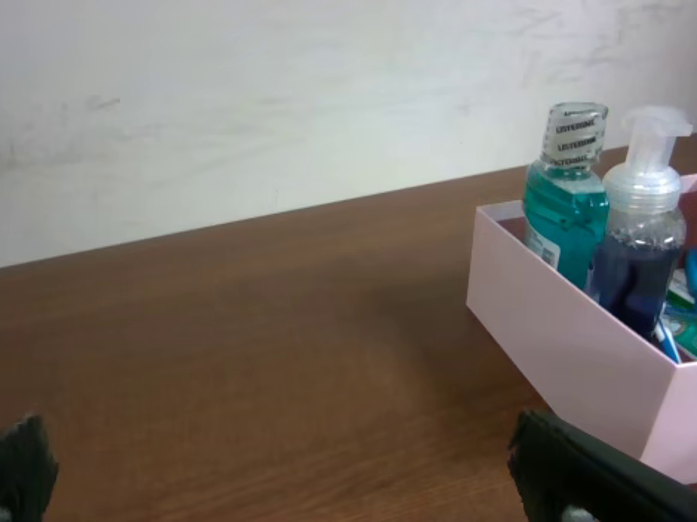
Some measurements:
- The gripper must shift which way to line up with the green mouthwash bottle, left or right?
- Right.
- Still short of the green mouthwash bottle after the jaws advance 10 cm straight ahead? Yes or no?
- Yes.
